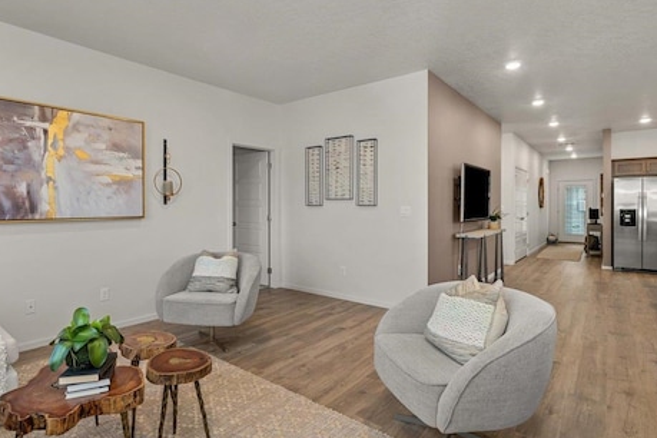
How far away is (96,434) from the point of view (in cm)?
202

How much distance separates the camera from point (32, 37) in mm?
3034

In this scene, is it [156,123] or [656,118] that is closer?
[156,123]

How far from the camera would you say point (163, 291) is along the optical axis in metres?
3.27

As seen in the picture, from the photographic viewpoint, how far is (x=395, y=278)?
463 centimetres

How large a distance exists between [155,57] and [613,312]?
5.82m

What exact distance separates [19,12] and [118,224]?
6.33 ft

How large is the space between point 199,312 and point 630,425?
2912 mm

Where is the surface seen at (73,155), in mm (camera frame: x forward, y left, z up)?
(3300, 2339, 584)

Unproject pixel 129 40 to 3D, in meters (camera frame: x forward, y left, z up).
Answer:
(3.26, 1.80, 1.61)

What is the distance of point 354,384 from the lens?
274 centimetres

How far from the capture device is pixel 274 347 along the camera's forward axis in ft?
11.0

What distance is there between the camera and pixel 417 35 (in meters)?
3.36

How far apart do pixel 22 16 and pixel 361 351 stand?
386 cm

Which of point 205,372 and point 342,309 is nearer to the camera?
point 205,372

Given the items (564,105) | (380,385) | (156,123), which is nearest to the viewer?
(380,385)

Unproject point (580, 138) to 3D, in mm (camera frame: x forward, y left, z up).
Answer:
(8760, -5417, 1779)

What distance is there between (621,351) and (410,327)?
2.32m

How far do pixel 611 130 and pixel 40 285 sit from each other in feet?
31.5

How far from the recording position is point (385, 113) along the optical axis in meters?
4.63

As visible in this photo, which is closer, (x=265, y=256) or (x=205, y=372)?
(x=205, y=372)

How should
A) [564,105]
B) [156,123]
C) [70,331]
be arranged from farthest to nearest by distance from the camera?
[564,105], [156,123], [70,331]

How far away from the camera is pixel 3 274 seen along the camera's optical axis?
9.64ft
